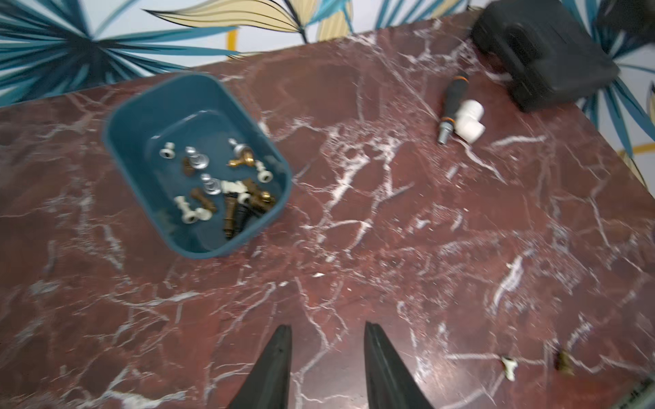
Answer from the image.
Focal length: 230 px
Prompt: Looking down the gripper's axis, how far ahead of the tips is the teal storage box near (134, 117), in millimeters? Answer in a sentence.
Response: The along-axis distance from the fingertips to the teal storage box near (134, 117) works out to 278 mm.

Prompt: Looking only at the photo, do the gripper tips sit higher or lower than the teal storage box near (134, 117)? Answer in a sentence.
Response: In the photo, the gripper tips appear lower than the teal storage box near (134, 117).

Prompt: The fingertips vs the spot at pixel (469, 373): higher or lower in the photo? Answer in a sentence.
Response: The fingertips are higher in the photo.

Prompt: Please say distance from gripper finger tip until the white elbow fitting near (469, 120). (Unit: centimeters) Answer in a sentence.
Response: The gap between the jaw tips and the white elbow fitting near (469, 120) is about 44.2 cm.

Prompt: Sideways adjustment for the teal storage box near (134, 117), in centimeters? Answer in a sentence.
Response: To be in line with the teal storage box near (134, 117), the fingertips should slide 27.2 cm to the left.

